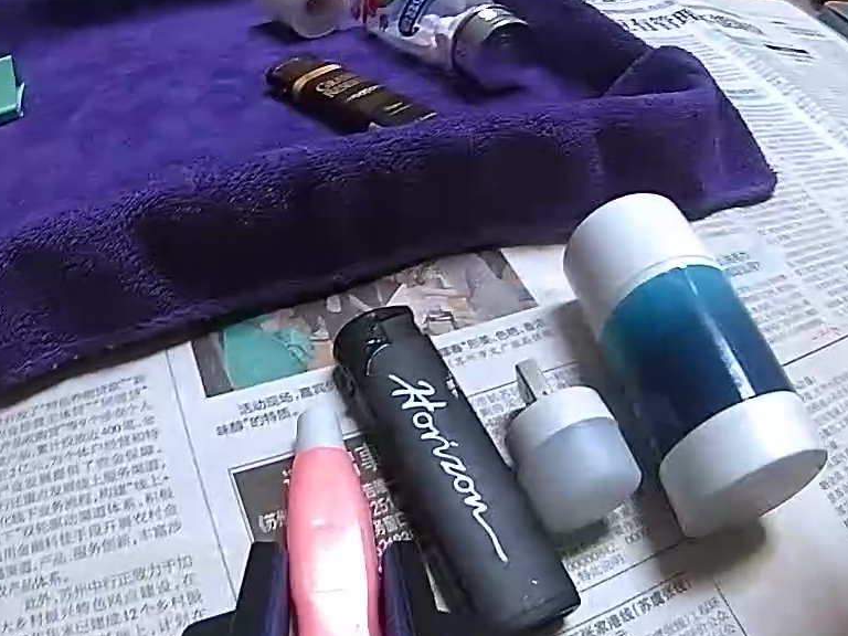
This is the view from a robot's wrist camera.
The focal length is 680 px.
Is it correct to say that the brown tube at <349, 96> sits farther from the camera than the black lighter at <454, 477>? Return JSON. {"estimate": "yes"}
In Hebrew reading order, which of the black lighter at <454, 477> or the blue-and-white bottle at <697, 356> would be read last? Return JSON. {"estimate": "the black lighter"}
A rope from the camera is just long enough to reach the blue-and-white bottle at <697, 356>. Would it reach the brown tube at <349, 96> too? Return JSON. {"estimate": "no"}
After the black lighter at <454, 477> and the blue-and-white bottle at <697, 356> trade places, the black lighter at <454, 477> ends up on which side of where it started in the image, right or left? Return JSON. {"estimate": "right"}
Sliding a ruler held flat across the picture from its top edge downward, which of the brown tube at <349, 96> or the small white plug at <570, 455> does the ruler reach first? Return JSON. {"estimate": "the brown tube"}
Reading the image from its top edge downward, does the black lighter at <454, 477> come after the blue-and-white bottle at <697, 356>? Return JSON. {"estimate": "yes"}
